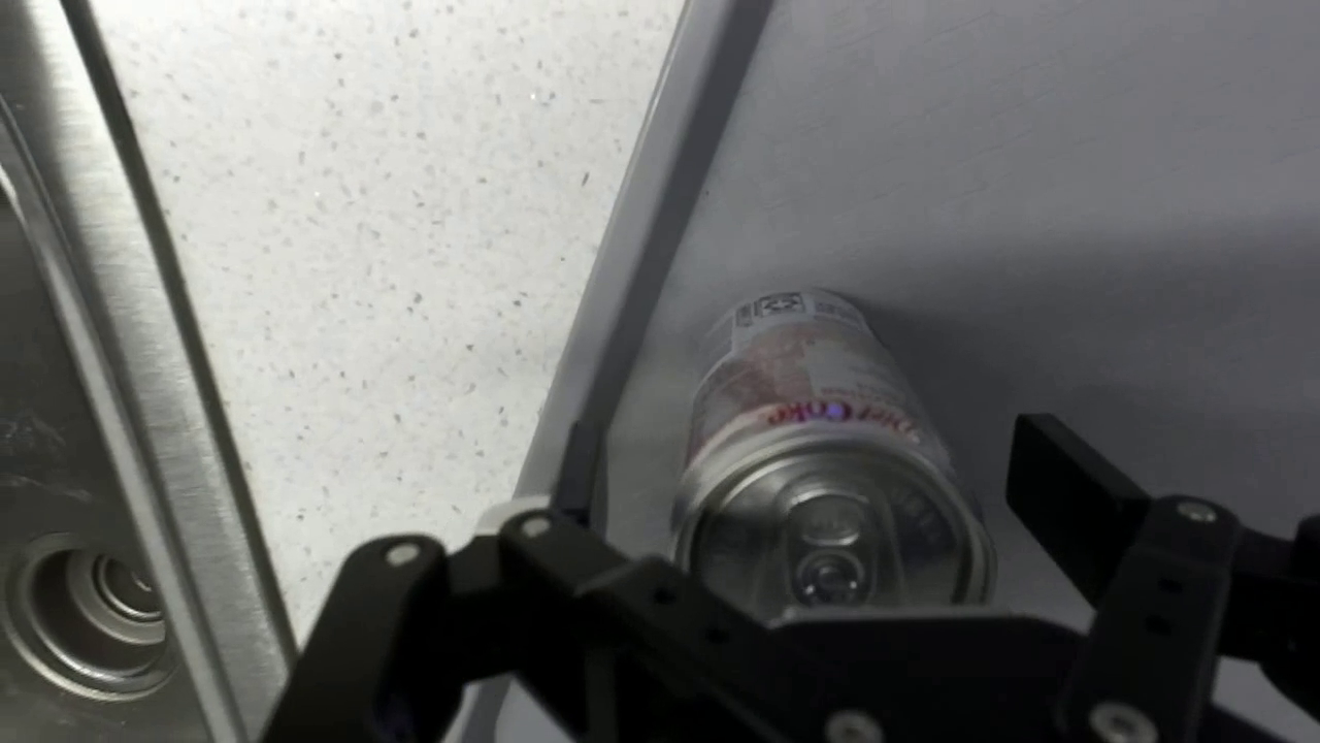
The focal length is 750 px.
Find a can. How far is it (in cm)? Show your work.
Pixel: (826, 445)
Opposite edges: (684, 463), (942, 443)
Span in pixels = sqrt((942 - 684)^2 + (463 - 443)^2) = 259 px
Physical span: about 4.5 cm
Distance from the camera = focal length * physical span / span in pixels = 750 * 4.5 / 259 = 13.0 cm
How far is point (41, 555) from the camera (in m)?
0.447
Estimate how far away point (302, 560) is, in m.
0.267
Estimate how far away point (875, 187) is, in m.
0.209
